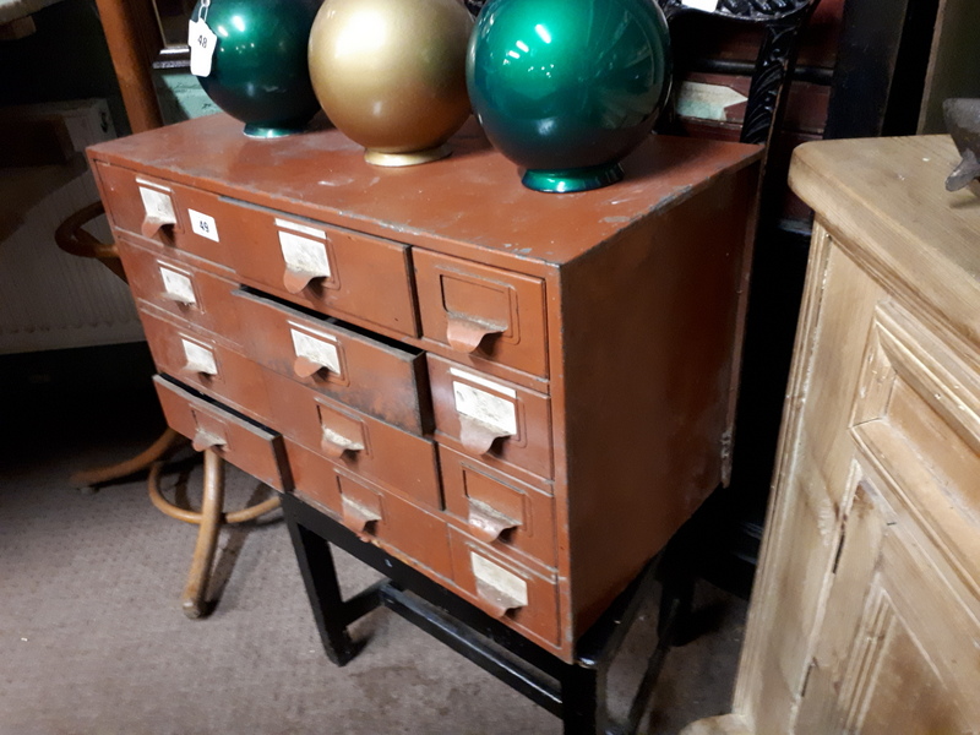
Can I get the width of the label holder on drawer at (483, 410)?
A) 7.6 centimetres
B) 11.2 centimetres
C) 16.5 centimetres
A
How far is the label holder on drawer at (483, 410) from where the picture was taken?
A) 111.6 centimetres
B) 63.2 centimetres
A
